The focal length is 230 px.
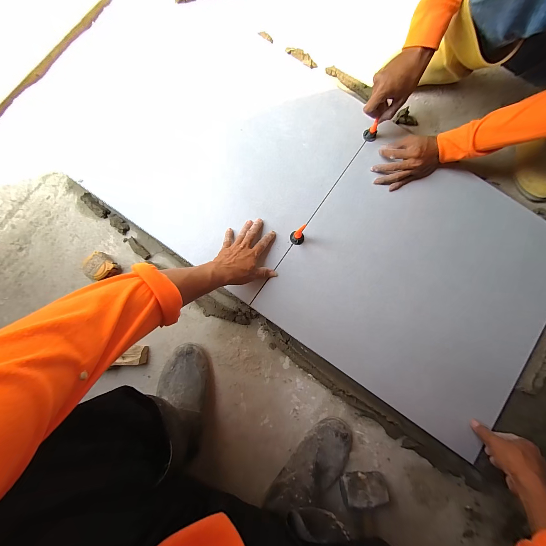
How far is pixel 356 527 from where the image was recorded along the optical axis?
1.607 feet

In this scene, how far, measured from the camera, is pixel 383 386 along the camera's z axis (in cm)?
53.7

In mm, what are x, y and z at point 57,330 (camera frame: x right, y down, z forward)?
(-183, 49, 196)

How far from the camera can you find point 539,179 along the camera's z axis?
589mm

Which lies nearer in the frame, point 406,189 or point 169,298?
point 169,298

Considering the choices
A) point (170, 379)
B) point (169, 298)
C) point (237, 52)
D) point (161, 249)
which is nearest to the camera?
point (169, 298)

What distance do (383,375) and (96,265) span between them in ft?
2.37

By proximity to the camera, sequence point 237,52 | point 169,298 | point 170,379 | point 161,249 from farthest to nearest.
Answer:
point 237,52
point 161,249
point 170,379
point 169,298

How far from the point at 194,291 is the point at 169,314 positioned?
0.06 m

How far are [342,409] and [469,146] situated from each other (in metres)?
0.66

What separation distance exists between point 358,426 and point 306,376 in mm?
166

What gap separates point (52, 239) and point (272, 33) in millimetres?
830

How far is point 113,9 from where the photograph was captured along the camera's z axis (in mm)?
699

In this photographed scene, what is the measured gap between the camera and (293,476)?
46.1cm

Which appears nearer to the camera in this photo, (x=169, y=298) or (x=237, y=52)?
(x=169, y=298)

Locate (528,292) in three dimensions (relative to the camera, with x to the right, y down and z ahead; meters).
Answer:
(0.606, 0.046, 0.550)

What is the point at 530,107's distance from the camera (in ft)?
1.43

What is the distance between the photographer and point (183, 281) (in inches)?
13.52

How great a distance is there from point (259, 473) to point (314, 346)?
0.998 feet

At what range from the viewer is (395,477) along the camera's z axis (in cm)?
52.9

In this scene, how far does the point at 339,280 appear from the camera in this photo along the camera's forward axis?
547mm

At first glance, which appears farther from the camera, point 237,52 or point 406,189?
point 237,52

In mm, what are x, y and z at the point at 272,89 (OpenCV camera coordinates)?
(-2, -490, 618)
